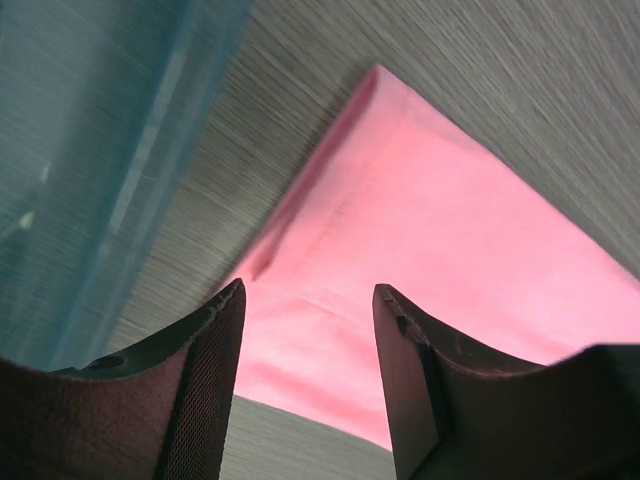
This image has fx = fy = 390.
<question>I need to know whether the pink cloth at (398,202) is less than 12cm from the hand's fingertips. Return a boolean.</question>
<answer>true</answer>
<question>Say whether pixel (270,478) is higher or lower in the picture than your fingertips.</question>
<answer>lower</answer>
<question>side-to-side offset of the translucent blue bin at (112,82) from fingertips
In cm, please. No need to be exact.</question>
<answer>8 left</answer>
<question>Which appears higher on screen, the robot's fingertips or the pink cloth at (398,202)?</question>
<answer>the pink cloth at (398,202)</answer>
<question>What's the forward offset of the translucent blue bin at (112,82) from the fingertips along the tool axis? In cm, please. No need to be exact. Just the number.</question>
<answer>7</answer>
